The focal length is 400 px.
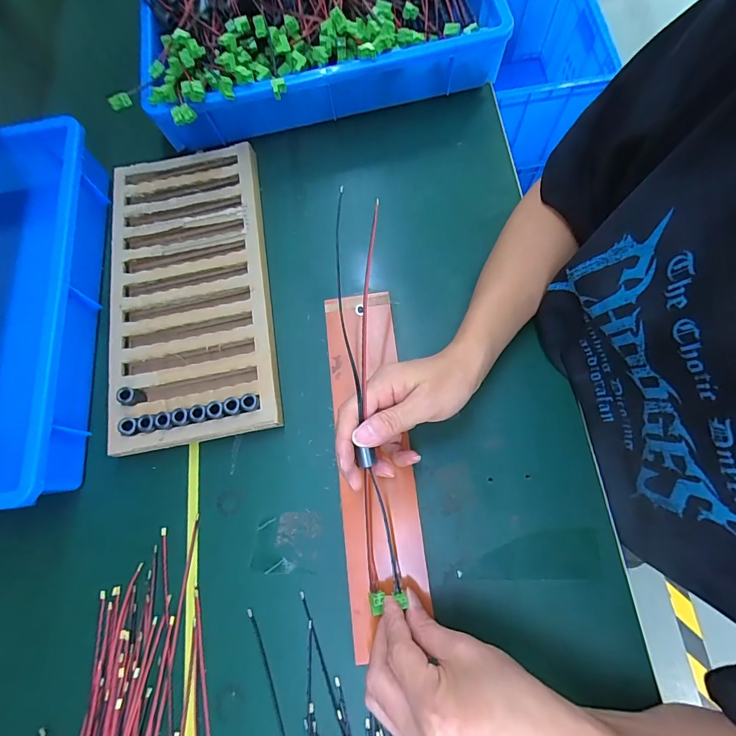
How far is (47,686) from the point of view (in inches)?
14.24

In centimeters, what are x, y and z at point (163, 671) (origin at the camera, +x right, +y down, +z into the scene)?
(-18.3, 27.1, 35.6)

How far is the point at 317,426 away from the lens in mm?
410

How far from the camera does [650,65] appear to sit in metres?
0.281

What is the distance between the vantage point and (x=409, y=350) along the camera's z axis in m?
0.445

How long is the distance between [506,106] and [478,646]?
3.148 feet

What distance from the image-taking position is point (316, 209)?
0.477 metres

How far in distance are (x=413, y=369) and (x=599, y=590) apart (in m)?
0.252

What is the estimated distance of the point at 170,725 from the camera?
343 millimetres

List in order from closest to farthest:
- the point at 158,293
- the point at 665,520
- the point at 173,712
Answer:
1. the point at 665,520
2. the point at 173,712
3. the point at 158,293

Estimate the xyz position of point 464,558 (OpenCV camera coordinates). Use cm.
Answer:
(8.8, 17.4, 36.4)

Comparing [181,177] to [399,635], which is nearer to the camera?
[399,635]

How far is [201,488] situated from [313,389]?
15.0 centimetres

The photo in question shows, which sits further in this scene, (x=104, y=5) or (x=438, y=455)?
(x=104, y=5)

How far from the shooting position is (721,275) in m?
0.224

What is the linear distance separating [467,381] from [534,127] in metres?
0.846

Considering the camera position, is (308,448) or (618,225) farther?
(308,448)

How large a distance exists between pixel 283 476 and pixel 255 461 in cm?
3.3

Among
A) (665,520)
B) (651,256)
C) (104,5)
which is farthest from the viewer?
(104,5)

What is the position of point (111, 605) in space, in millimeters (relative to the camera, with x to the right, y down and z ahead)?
(-242, 224, 376)

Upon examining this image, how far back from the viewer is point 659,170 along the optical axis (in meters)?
0.258

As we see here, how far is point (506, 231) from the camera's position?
0.383 meters

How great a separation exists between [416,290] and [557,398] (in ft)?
0.609
